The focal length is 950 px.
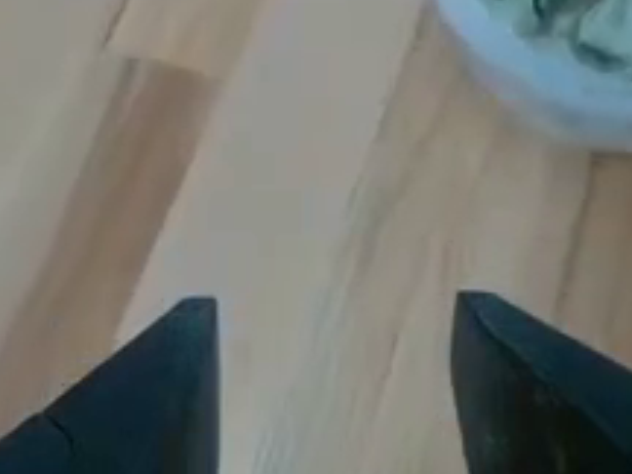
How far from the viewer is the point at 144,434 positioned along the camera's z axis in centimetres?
7.2

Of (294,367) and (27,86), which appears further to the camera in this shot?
(27,86)

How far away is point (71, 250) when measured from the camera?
24.4cm

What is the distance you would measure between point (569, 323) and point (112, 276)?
0.368ft

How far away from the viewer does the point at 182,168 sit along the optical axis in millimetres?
250

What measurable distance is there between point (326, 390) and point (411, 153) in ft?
0.213

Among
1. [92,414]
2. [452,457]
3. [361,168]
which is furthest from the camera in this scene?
[361,168]

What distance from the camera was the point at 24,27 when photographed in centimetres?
26.9

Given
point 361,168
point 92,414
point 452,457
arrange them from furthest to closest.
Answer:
point 361,168
point 452,457
point 92,414

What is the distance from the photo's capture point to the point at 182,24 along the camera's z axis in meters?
0.266

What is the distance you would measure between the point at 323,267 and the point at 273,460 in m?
0.048

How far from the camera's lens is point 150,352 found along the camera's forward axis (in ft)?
0.292

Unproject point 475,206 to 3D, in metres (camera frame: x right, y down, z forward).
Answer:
(0.039, -0.008, 0.240)

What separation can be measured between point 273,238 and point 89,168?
0.179 feet

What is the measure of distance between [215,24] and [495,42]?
0.316 feet

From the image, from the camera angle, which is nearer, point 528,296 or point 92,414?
point 92,414

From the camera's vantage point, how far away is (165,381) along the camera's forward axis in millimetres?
82

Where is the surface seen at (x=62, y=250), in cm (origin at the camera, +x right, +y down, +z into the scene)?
(-6.6, 0.3, 24.4)

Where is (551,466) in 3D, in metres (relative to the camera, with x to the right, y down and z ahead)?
(0.019, 0.019, 0.082)

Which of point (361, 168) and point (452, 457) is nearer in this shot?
point (452, 457)

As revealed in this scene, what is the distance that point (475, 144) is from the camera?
9.69 inches

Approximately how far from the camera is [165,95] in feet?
0.847
